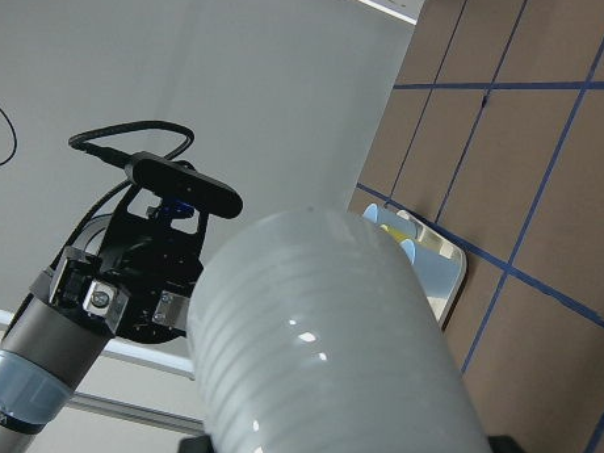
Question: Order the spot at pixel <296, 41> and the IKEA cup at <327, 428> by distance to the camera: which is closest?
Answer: the IKEA cup at <327, 428>

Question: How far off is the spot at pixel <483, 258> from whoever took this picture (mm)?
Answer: 824 millimeters

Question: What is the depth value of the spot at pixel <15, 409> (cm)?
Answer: 49.1 centimeters

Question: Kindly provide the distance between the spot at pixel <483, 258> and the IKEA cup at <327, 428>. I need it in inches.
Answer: 29.1 inches

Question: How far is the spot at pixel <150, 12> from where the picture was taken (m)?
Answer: 2.006 meters

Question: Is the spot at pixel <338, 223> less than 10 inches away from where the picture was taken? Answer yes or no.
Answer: yes

